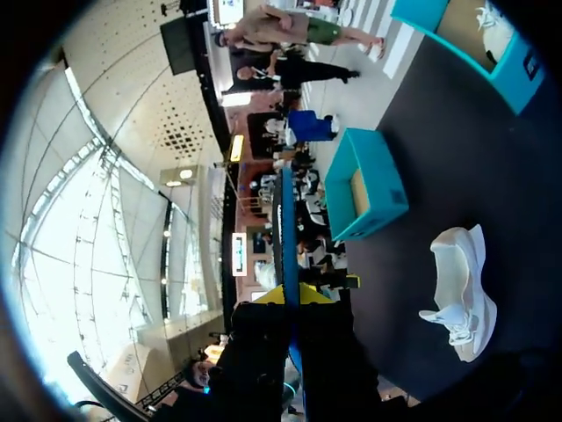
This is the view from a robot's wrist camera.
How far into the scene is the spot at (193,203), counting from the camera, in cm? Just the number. 604
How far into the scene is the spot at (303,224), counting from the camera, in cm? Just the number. 203
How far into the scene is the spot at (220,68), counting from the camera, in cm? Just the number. 478
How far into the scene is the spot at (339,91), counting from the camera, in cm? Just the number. 258
